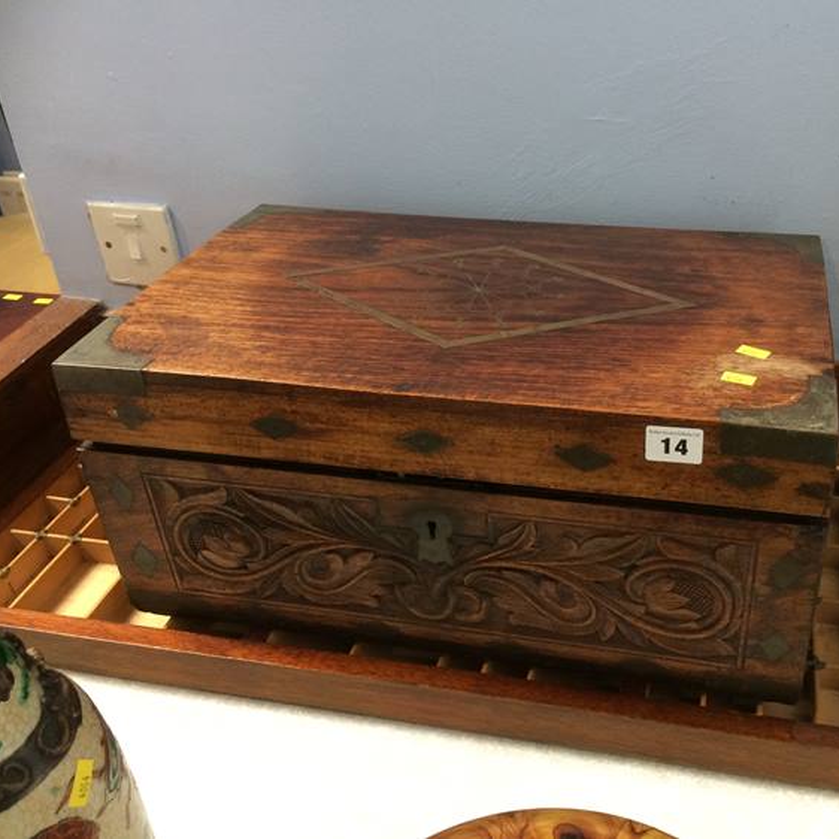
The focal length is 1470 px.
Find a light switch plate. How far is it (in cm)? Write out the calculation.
Location: (133, 241)
Endpoints: (87, 202), (167, 269)
Size in pixels = √((167 − 87)² + (269 − 202)²) = 104 px
Actual size ≈ 8.7 cm
Distance from the camera = focal length × actual size ÷ size in pixels = 1470 × 8.7 ÷ 104 = 123.0 cm
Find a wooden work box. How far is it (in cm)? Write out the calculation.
Location: (479, 441)
Endpoints: (67, 405), (832, 465)
Size in pixels = √((832 − 67)² + (465 − 405)²) = 767 px
Actual size ≈ 48.1 cm
Distance from the camera = focal length × actual size ÷ size in pixels = 1470 × 48.1 ÷ 767 = 92.2 cm
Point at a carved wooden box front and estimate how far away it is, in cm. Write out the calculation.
Location: (463, 566)
Endpoints: (105, 518), (809, 608)
Size in pixels = √((809 − 105)² + (608 − 518)²) = 710 px
Actual size ≈ 45.1 cm
Distance from the camera = focal length × actual size ÷ size in pixels = 1470 × 45.1 ÷ 710 = 93.4 cm
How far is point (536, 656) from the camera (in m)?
0.96
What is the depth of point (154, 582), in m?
1.00
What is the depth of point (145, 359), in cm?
91.4
